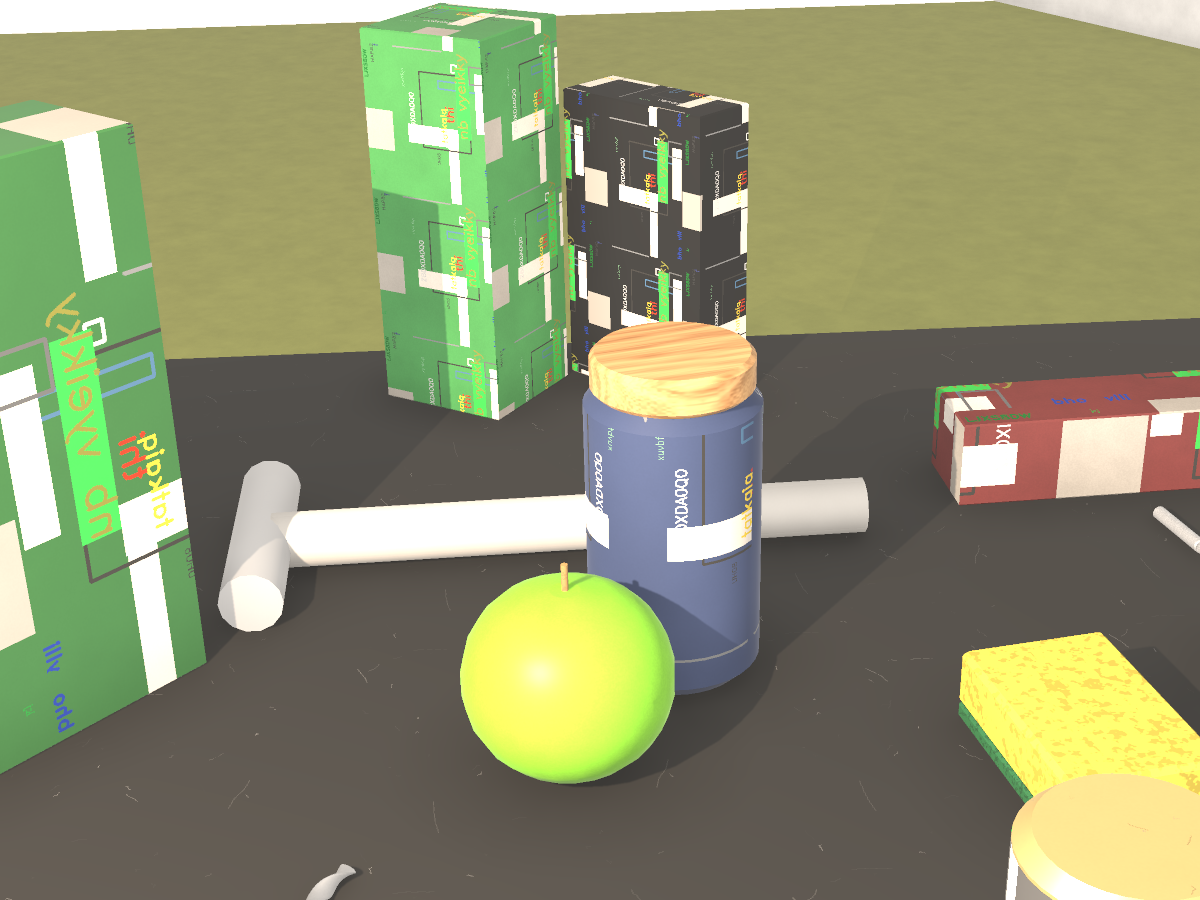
Input: Check: the sponge at (1072,715) nearer than 100 cm to camera?
Output: Yes
Input: I wonder if the box at (653,208) is further away from the camera than the hammer at (451,531).
Output: Yes
Input: Measure the straight-line distance from the box at (653,208) to the hammer at (451,531). In cm, please.
Output: 22.1 cm
Input: The surface at (89,103) farther than the surface at (669,573) by, in cm?
Output: 356.8 cm
Input: quick q: the surface at (882,443) under 40 cm from the cam?
Output: No
Input: What's the camera depth reading for the surface at (217,59), in cm?
Output: 462.3 cm
Input: How far back from the lens is the surface at (1152,201), in cm?
Output: 334.2 cm
Input: Please determine whether the surface at (1121,829) is closer to the camera than the surface at (623,157).
Output: Yes
